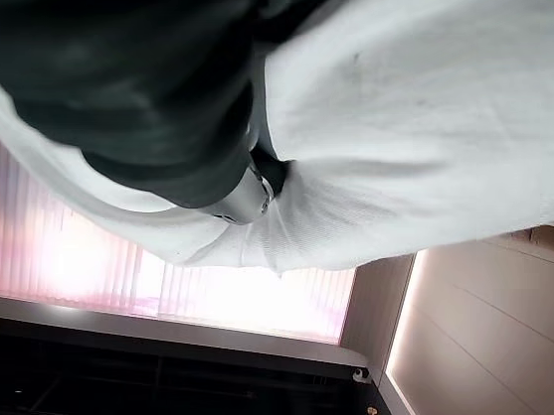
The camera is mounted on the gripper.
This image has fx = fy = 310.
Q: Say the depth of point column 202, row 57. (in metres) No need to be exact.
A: 0.07
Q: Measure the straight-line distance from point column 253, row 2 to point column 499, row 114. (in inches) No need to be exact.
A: 3
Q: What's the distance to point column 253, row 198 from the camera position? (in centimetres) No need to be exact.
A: 12
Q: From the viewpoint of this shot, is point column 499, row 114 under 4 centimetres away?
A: nope
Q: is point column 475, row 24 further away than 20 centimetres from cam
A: nope
